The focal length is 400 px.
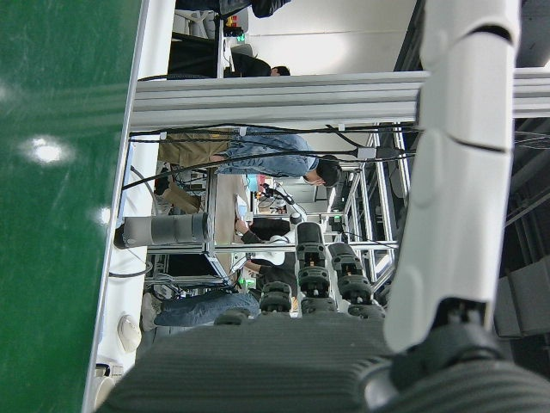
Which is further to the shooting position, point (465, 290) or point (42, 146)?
point (42, 146)

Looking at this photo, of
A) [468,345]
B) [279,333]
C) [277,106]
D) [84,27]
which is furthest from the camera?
[277,106]

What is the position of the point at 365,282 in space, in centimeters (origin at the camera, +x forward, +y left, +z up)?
(21.8, -4.9, -4.0)

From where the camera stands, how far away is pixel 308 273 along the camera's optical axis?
221mm

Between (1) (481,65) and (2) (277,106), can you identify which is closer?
(1) (481,65)

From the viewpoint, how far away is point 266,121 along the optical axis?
514 mm

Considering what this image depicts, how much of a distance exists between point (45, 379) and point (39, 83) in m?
0.162

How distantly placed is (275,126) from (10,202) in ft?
1.216

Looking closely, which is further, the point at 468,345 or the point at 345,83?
the point at 345,83

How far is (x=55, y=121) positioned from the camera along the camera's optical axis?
0.230 m

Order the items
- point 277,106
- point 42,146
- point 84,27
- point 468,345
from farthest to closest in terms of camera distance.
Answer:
point 277,106
point 84,27
point 42,146
point 468,345

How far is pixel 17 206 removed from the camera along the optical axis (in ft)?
0.643

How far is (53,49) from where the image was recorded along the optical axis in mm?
228

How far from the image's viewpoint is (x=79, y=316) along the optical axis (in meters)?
0.258

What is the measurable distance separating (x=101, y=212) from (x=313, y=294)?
17.4cm

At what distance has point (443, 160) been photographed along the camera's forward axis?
0.263 feet

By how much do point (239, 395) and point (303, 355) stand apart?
1.8 centimetres

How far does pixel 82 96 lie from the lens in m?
0.264

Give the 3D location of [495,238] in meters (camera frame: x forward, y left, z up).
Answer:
(0.077, -0.043, -0.006)

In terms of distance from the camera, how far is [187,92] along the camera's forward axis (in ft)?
1.693

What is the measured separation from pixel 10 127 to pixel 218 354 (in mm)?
168

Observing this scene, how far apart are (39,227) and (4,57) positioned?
86 millimetres

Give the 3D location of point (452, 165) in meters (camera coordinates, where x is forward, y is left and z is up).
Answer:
(0.079, -0.035, 0.009)
